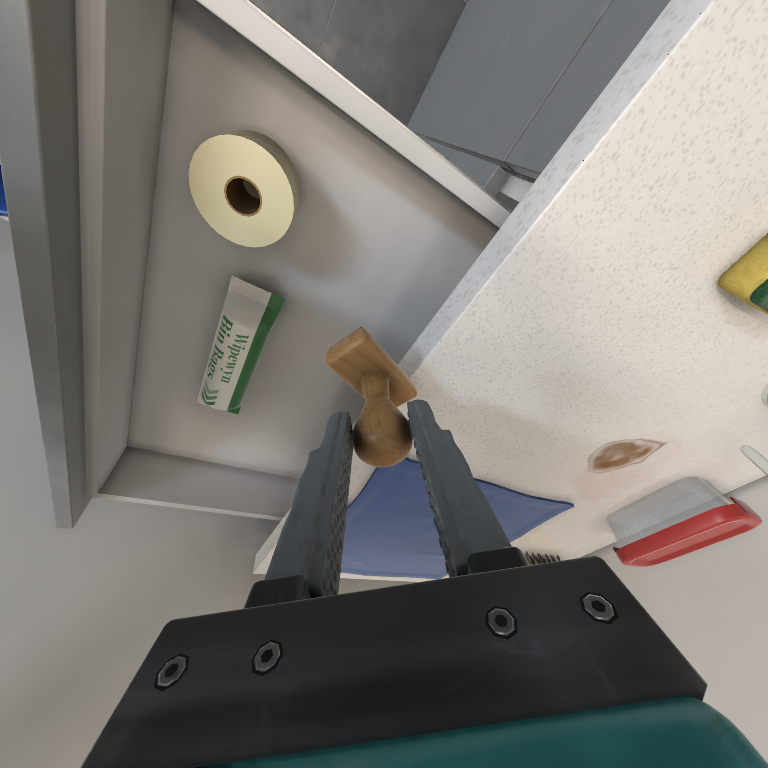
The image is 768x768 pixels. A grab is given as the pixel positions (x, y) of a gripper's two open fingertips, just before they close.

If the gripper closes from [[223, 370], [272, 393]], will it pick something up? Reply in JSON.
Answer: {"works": false, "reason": "finger_hits_object"}

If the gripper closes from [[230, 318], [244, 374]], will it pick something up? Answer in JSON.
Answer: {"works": false, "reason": "too_narrow"}

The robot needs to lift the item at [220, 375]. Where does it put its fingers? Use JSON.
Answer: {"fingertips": [[206, 334], [270, 356]]}

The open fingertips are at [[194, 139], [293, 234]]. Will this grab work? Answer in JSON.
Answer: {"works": true}

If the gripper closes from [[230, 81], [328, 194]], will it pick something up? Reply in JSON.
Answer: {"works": false, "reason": "slips"}

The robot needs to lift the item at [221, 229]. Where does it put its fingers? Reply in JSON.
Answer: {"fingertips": [[200, 129], [292, 236]]}

